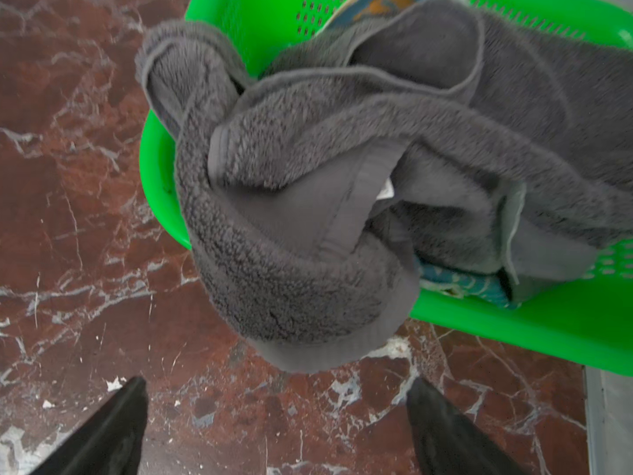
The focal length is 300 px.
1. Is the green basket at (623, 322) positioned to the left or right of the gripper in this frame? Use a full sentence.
The lateral correction needed for the green basket at (623, 322) is to the right.
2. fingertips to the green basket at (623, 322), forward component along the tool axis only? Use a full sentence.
The forward offset of the green basket at (623, 322) from the gripper's fingertips along the tool axis is 8.6 cm.
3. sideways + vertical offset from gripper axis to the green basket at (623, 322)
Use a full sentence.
To line the gripper up with the green basket at (623, 322) in its own frame, it should move 23.7 cm right and 5.9 cm down.
